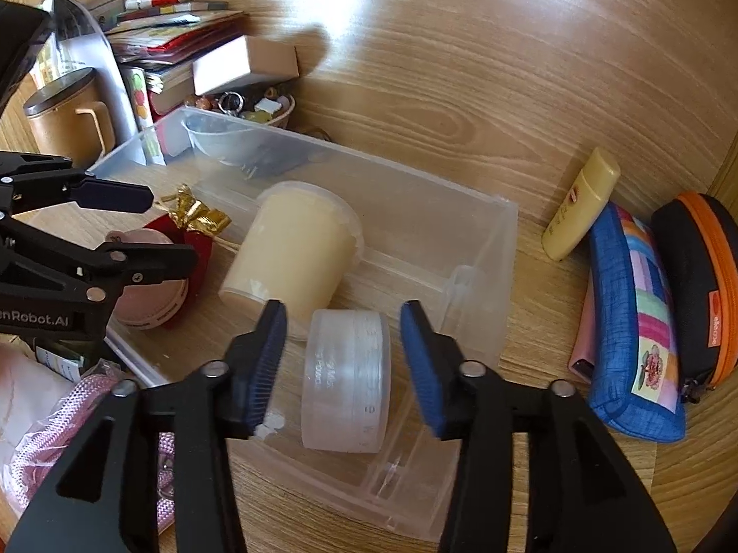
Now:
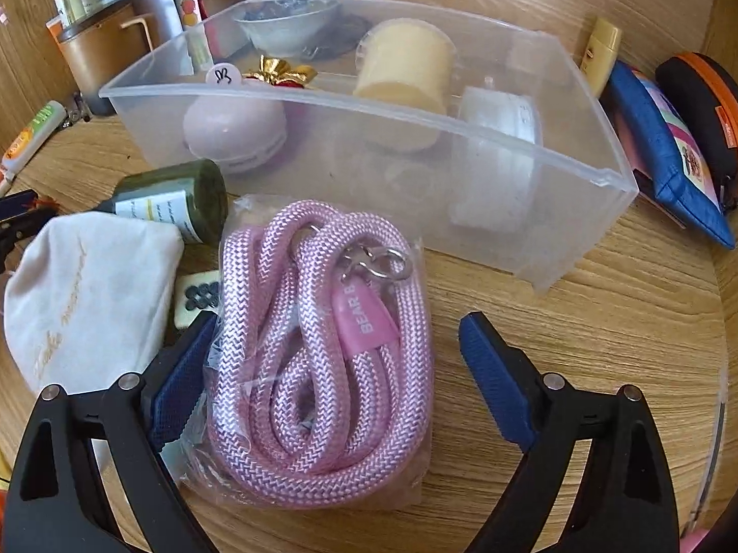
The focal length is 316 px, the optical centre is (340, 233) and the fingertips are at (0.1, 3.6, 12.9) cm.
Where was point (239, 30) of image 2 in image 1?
[184, 132]
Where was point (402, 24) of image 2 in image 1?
[294, 194]
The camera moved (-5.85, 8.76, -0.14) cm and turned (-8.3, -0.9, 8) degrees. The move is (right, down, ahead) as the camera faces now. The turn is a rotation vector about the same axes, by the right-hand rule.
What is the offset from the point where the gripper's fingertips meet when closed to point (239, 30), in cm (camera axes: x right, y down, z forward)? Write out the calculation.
In image 1: (184, 132)
Lens distortion: too large to triangulate
Depth by eye ≈ 23.4 cm
Right of the camera ≈ -9.2 cm
Down from the camera ≈ -18.5 cm
From the fingertips = (right, down, depth) - fingertips = (-9.2, -18.5, 23.4) - (0.1, 3.6, 12.9) = (-9.3, -22.1, 10.5) cm
Between the fingers? no
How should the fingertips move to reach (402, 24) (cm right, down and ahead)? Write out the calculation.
In image 1: (294, 194)
Lens distortion: too large to triangulate
Depth by eye ≈ 16.1 cm
Right of the camera ≈ 3.9 cm
Down from the camera ≈ -12.8 cm
From the fingertips = (right, down, depth) - fingertips = (3.9, -12.8, 16.1) - (0.1, 3.6, 12.9) = (3.8, -16.4, 3.2) cm
Between the fingers? no
